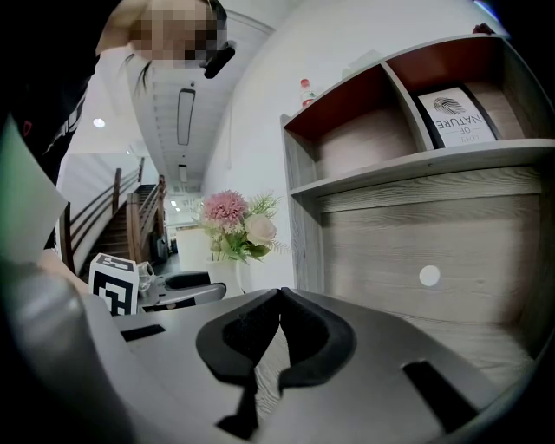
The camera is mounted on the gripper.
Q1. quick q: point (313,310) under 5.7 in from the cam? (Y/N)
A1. Y

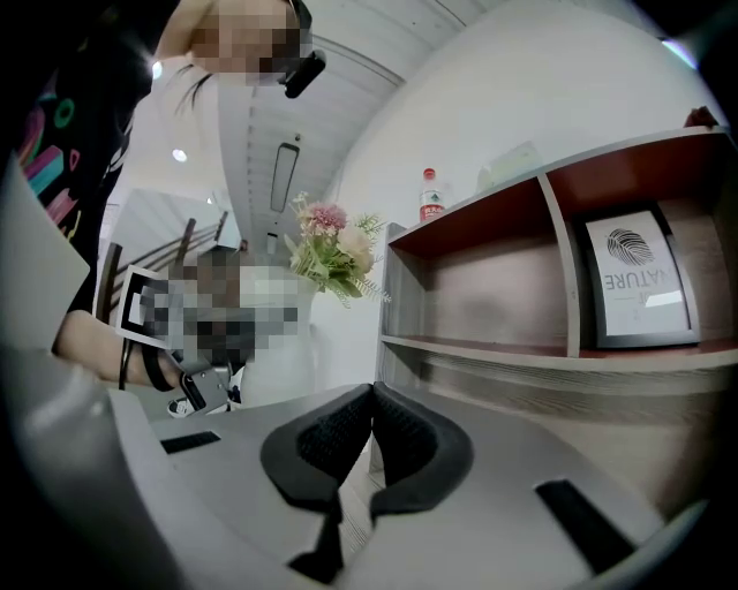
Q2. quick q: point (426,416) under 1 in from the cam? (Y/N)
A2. N

